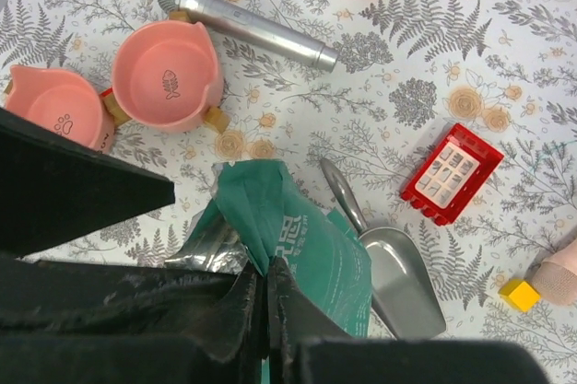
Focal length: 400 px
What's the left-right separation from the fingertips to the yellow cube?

Maybe 27.5 cm to the right.

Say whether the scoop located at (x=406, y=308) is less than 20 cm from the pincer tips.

No

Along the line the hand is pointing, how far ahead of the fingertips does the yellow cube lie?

Approx. 13.3 cm.

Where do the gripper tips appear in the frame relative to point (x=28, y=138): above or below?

In the frame, the gripper tips are below point (x=28, y=138).

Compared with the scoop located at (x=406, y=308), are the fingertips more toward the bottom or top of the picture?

The fingertips are closer to the top edge than the scoop located at (x=406, y=308).

